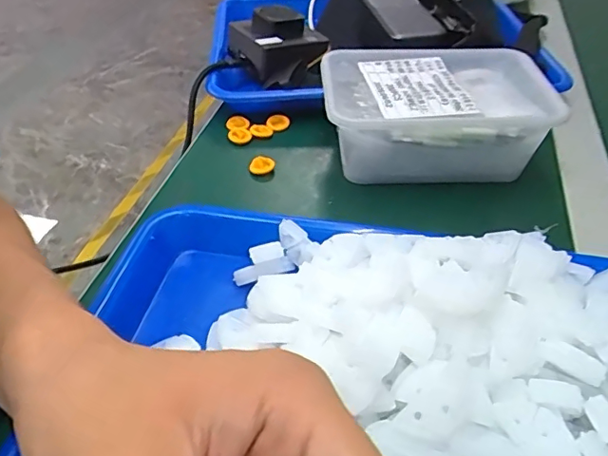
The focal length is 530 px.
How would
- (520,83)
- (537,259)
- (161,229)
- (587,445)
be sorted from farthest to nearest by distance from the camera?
(520,83) > (161,229) > (537,259) > (587,445)

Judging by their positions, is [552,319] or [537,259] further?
[537,259]

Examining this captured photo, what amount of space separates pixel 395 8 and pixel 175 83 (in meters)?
1.458

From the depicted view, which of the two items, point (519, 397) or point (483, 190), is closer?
point (519, 397)

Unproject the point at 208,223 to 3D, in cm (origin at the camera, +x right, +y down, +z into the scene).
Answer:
(-6.1, -0.3, 34.3)

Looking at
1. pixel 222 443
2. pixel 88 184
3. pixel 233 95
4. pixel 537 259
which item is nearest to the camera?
pixel 222 443

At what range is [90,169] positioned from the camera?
1543mm

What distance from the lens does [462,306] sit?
0.791 ft

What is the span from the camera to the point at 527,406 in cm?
22.0

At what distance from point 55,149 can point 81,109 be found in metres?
0.214

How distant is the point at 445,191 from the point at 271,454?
0.318m

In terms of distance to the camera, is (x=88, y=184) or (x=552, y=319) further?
(x=88, y=184)

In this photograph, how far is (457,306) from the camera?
0.242 metres

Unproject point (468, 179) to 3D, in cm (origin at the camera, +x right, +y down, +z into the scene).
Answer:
(12.7, -3.8, 41.1)

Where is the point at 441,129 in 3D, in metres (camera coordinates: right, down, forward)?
(0.096, -0.069, 0.374)

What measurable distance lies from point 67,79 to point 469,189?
6.128 feet

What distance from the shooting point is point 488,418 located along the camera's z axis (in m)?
0.220

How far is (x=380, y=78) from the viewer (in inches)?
16.45

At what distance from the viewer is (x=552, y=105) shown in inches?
14.58

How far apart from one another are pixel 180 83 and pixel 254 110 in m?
1.509

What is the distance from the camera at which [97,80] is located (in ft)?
6.205

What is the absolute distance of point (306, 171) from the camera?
42.8 cm

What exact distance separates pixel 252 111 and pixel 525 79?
225 millimetres
